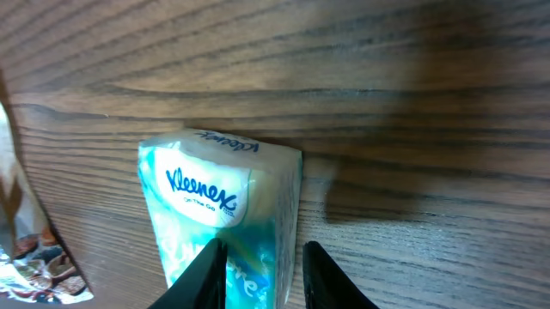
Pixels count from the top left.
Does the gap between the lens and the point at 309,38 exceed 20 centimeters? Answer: No
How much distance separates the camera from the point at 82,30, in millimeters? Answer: Approximately 117 millimeters.
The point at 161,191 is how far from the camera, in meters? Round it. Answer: Roughly 0.10 meters.
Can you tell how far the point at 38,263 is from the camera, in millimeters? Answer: 193 millimeters or so.
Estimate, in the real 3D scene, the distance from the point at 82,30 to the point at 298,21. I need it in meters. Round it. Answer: Just about 0.10 meters.
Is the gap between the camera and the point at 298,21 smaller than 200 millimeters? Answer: Yes
